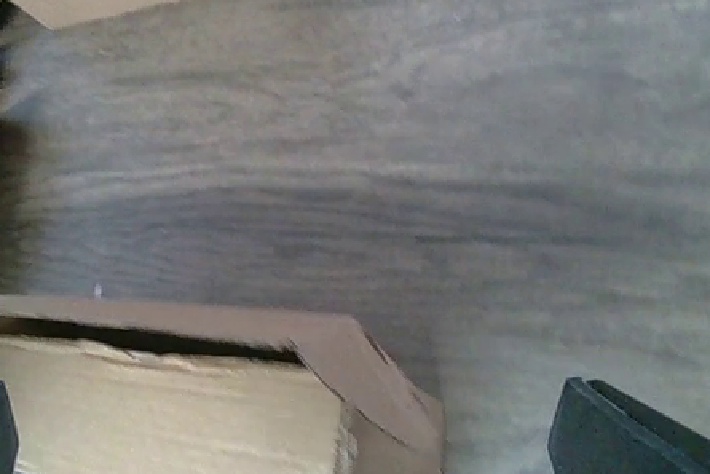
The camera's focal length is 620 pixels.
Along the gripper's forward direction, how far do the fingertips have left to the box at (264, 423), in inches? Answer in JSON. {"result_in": 2.4}
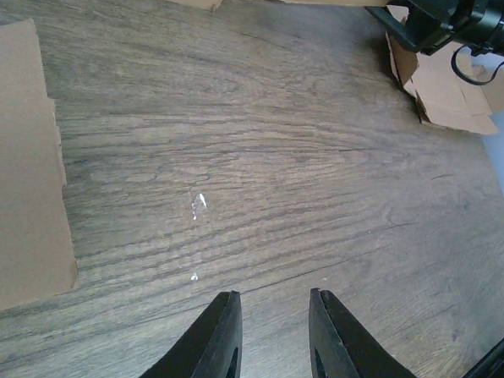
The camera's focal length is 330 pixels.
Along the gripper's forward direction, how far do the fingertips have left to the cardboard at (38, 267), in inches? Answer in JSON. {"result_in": 2.9}
